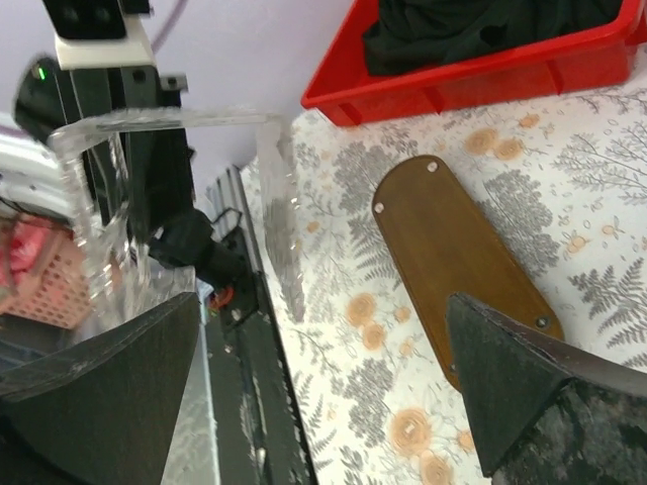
Relative to the camera, the red crate located at [498, 71] sits at a depth of 0.46 m.
Measured from the camera, the tray located at [458, 263] is 0.41 m away.
In camera coordinates, pixel [624, 291] has a depth of 0.33 m.
The depth of pixel [241, 166] exceeds that of pixel [299, 351] by 0.40 m.
As for pixel [506, 321] and pixel [399, 94], the farther away is pixel [399, 94].
The straight-line distance between the red crate located at [498, 71] and the tray located at [458, 263] is 0.22 m.
